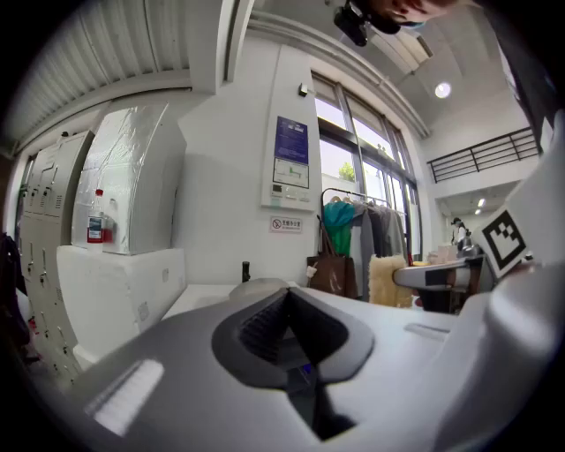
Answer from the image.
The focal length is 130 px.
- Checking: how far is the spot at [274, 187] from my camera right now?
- 36.4 inches.
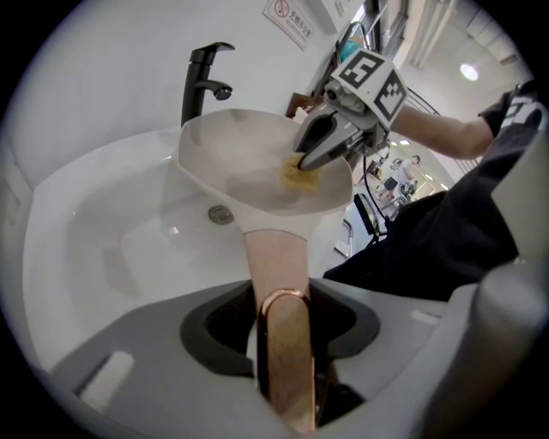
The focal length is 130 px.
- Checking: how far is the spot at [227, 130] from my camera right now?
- 9.6 inches.
